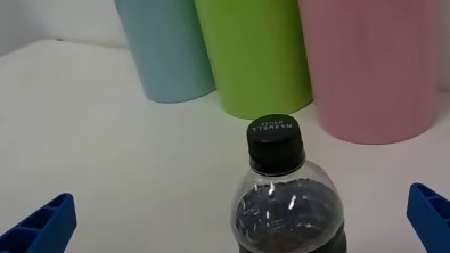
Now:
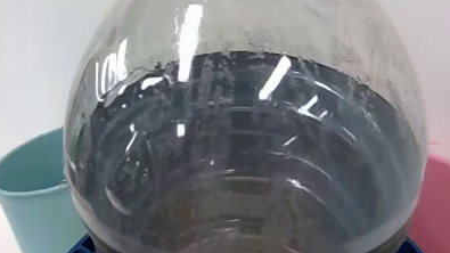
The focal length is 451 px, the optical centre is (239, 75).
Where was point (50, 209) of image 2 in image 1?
out of view
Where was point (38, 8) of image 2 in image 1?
out of view
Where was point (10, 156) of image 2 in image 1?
out of view
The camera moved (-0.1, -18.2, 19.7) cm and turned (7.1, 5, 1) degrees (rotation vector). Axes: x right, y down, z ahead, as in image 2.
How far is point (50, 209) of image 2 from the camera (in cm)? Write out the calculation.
Same point in image 1: out of view, so can't triangulate
Estimated depth: about 43.7 cm
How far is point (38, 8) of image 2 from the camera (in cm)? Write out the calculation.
Same point in image 1: out of view, so can't triangulate
Estimated depth: about 56.7 cm
